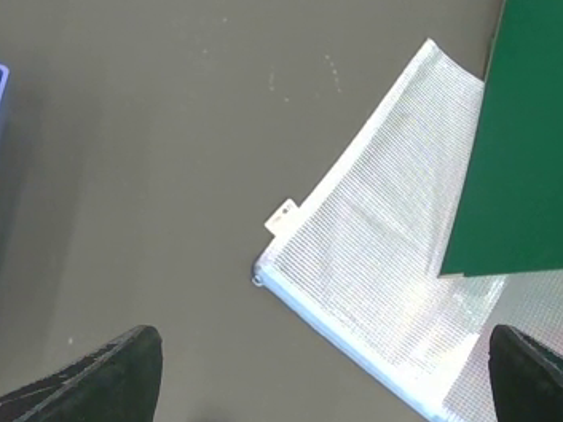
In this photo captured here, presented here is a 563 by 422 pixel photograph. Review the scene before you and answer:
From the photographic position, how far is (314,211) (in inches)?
16.99

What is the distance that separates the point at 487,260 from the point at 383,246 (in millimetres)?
75

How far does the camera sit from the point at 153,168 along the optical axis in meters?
0.41

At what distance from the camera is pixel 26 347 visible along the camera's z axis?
1.182 feet

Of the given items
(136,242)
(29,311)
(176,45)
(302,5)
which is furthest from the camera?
(302,5)

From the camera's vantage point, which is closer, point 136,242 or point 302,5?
point 136,242

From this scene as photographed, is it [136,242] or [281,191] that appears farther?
[281,191]

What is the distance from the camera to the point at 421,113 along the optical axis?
18.75 inches

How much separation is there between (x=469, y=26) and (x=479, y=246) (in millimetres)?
201

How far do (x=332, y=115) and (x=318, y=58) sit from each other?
43 millimetres

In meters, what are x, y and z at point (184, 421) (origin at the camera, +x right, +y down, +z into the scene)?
(-0.059, 0.128, 0.378)

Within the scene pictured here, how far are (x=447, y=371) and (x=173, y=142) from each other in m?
0.25

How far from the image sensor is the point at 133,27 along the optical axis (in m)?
0.42

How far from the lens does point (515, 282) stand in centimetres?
43.3

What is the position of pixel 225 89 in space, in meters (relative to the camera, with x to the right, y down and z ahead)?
(-0.037, -0.081, 0.432)

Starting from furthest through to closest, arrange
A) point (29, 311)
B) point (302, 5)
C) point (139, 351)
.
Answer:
point (302, 5) > point (29, 311) > point (139, 351)

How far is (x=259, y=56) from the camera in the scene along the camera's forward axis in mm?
445

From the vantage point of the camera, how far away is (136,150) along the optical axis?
0.40 meters

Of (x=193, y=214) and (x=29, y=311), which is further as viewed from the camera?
(x=193, y=214)

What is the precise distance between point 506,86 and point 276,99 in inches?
6.95

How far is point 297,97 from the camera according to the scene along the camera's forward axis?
17.63 inches

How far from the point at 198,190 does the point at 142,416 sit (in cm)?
28.5

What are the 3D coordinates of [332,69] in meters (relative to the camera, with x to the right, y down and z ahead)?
(0.038, -0.103, 0.462)
